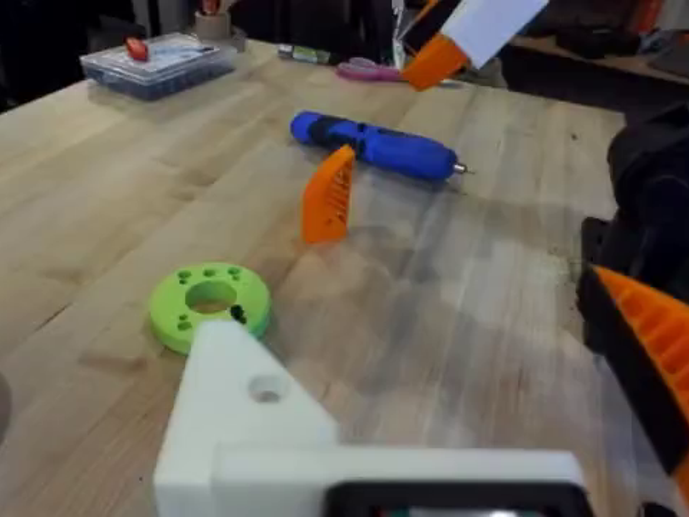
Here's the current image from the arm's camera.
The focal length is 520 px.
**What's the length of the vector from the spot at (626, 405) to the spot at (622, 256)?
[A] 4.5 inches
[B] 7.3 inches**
A

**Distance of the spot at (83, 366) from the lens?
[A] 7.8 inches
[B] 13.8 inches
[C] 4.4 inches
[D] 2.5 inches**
B

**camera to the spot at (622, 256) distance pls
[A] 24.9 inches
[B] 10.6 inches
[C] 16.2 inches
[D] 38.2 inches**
C

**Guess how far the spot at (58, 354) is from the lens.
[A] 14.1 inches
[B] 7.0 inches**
A

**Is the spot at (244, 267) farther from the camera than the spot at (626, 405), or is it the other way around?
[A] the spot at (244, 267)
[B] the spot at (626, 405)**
A

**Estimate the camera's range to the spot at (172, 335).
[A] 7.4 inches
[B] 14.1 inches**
B

